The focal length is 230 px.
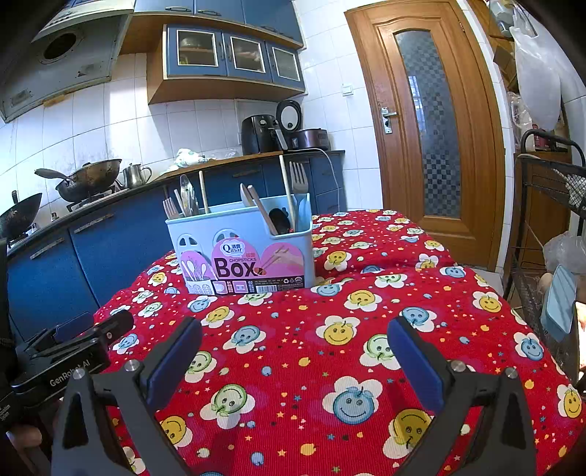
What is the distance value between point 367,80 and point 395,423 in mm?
1660

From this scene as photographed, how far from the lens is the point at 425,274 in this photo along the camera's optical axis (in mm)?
236

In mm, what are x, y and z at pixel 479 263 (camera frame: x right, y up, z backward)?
(1241, -61, -1116)

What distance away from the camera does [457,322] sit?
15.6cm

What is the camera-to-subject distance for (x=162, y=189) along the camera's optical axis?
0.66m

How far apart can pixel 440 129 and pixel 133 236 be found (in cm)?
162.0

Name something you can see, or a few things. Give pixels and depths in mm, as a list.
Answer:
- pale blue plastic utensil box [240,249]: 259 mm

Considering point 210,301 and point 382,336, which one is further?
point 210,301

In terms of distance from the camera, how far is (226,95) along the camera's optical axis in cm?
118.2

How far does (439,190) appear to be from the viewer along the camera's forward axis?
115.5 cm

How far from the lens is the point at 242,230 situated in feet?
0.82

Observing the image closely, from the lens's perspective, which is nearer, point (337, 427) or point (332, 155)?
point (337, 427)

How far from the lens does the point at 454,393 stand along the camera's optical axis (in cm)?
4.8

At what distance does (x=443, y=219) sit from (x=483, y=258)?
1.303 feet

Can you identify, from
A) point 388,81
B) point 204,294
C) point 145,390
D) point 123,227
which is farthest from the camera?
point 388,81

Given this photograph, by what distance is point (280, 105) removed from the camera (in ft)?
4.42

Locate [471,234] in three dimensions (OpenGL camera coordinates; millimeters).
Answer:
(1142, 130, -1107)

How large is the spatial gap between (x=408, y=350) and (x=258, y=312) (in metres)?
0.18
